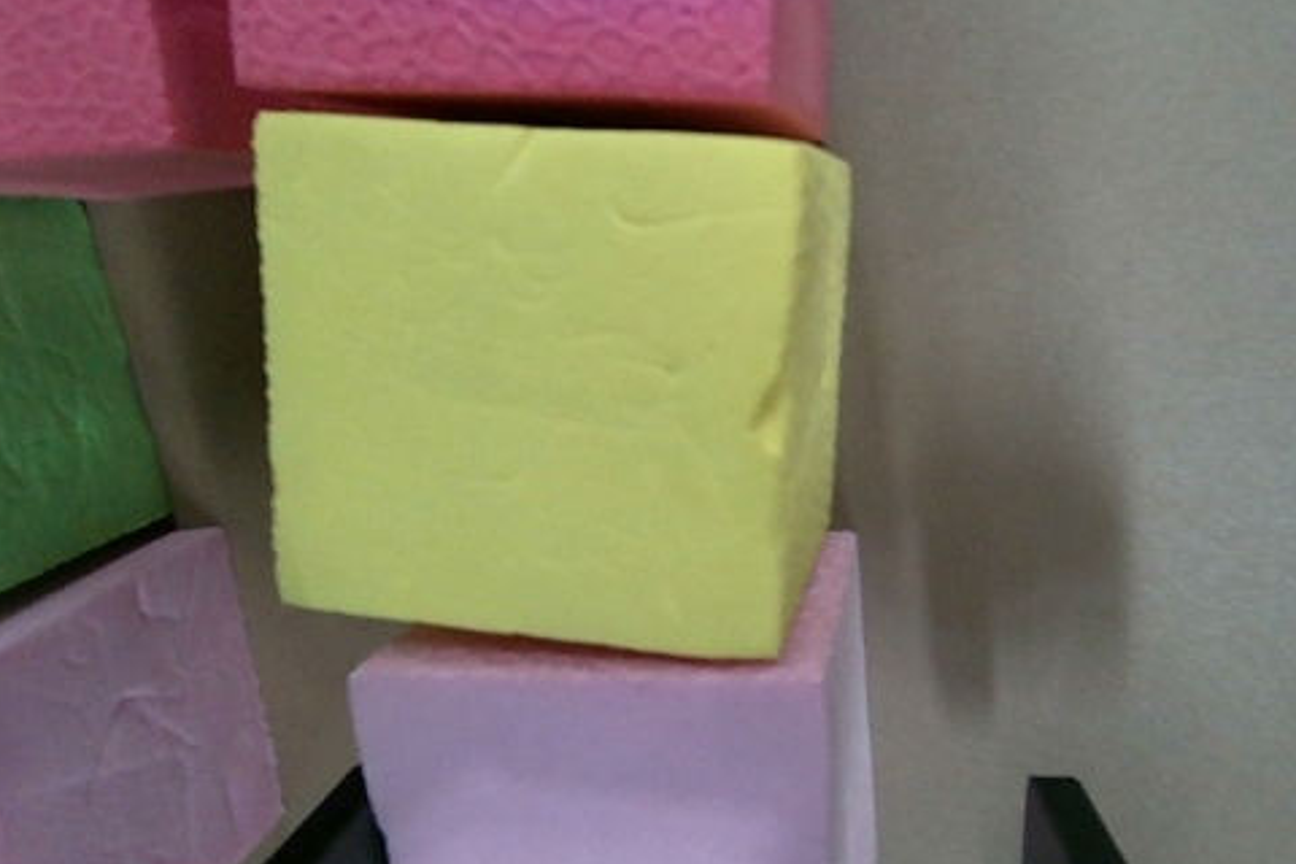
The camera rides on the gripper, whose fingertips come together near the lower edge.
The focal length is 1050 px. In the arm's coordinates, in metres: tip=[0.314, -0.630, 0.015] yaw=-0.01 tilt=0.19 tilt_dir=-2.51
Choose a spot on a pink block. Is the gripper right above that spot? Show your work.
Pink block: pixel (630, 838)
Going straight down, the gripper lands at: (720, 828)
Gap right in the image ≈ -0.003 m
Gap up in the image ≈ 0.020 m
Image right, in the arm's axes = (cos(yaw), sin(yaw)) = (cos(-0.01), sin(-0.01)) = (1.000, -0.010)
Image up, in the arm's axes = (-sin(yaw), cos(yaw)) = (0.010, 1.000)
Move = gap right * image right + gap up * image up = -0.003 * (1.000, -0.010) + 0.020 * (0.010, 1.000) = (-0.003, 0.020) m
Goal = tip + move = (0.314, -0.630) + (-0.003, 0.020) = (0.311, -0.610) m
Distance to move = sqrt((-0.003)^2 + 0.020^2) = 0.02022 m
Lined up (within 0.02 m)? 0.02022 >= 0.02, so no
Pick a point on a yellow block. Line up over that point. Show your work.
Yellow block: pixel (552, 341)
Going straight down, the gripper lands at: (720, 828)
Gap right in the image ≈ -0.009 m
Gap up in the image ≈ 0.081 m
Image right, in the arm's axes = (cos(yaw), sin(yaw)) = (cos(-0.01), sin(-0.01)) = (1.000, -0.010)
Image up, in the arm's axes = (-sin(yaw), cos(yaw)) = (0.010, 1.000)
Move = gap right * image right + gap up * image up = -0.009 * (1.000, -0.010) + 0.081 * (0.010, 1.000) = (-0.008, 0.081) m
Goal = tip + move = (0.314, -0.630) + (-0.008, 0.081) = (0.306, -0.549) m
Distance to move = sqrt((-0.008)^2 + 0.081^2) = 0.081 m
Lined up already (within 0.02 m)? 0.081 >= 0.02, so no
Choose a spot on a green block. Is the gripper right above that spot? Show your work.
Green block: pixel (36, 463)
Going straight down, the gripper lands at: (720, 828)
Gap right in the image ≈ -0.106 m
Gap up in the image ≈ 0.059 m
Image right, in the arm's axes = (cos(yaw), sin(yaw)) = (cos(-0.01), sin(-0.01)) = (1.000, -0.010)
Image up, in the arm's axes = (-sin(yaw), cos(yaw)) = (0.010, 1.000)
Move = gap right * image right + gap up * image up = -0.106 * (1.000, -0.010) + 0.059 * (0.010, 1.000) = (-0.105, 0.060) m
Goal = tip + move = (0.314, -0.630) + (-0.105, 0.060) = (0.209, -0.570) m
Distance to move = sqrt((-0.105)^2 + 0.060^2) = 0.121 m
Lined up (within 0.02 m)? 0.121 >= 0.02, so no
